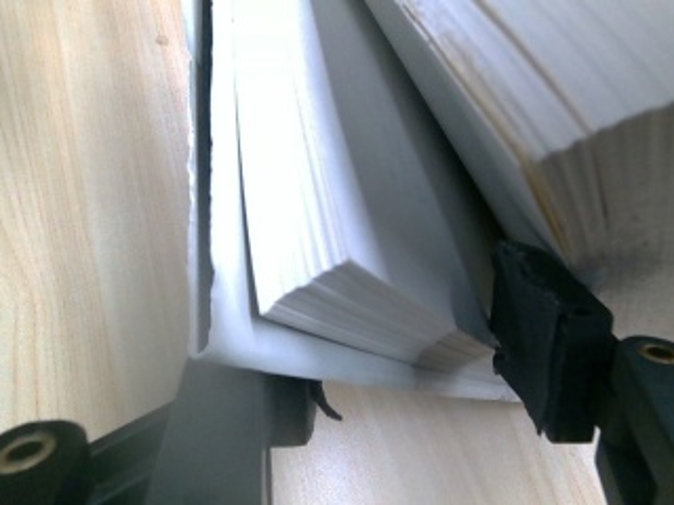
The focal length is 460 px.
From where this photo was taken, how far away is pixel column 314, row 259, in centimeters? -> around 6.1cm
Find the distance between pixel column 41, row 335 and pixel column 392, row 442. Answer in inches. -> around 5.2in
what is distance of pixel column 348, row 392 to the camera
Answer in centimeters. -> around 18.5cm
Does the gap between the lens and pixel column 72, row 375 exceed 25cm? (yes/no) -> no
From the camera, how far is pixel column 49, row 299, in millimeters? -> around 168mm
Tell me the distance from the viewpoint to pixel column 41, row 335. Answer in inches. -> around 6.4in
